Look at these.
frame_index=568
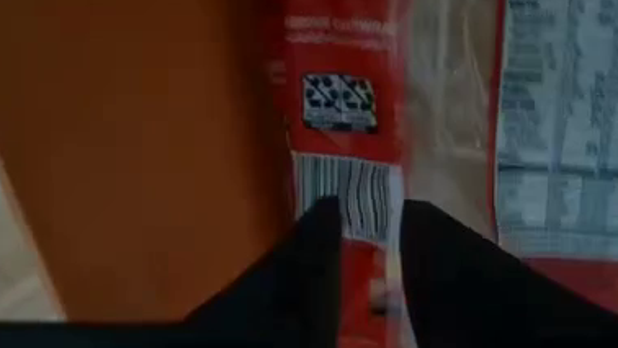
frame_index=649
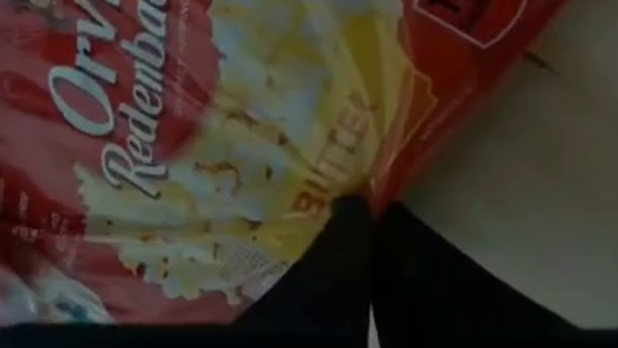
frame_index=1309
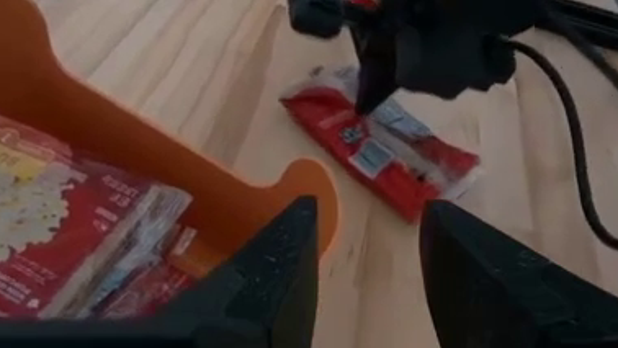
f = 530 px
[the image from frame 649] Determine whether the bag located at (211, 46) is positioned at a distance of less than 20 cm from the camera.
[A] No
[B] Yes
B
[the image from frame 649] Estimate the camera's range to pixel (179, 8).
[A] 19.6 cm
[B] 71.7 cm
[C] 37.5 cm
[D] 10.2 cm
D
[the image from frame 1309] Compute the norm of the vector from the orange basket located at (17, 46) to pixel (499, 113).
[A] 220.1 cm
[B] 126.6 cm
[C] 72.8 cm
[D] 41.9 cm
D
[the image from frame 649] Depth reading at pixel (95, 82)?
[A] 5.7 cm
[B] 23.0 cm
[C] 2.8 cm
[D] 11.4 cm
D
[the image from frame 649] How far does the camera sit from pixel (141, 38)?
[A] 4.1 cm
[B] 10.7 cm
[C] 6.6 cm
B
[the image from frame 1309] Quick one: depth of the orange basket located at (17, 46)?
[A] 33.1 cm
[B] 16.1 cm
A
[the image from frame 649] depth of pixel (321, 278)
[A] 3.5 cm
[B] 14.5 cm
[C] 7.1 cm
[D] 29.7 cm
C
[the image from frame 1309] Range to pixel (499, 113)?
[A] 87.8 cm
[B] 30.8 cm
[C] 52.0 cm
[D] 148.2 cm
C
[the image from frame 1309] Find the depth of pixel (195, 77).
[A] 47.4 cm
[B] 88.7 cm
A
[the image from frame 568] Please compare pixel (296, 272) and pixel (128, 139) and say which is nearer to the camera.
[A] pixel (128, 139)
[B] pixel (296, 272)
B
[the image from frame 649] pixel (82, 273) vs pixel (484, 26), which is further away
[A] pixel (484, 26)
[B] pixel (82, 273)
B
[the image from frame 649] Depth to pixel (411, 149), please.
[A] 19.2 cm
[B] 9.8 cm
B
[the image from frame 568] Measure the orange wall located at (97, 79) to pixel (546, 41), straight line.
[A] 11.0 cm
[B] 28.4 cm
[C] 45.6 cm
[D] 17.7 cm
A
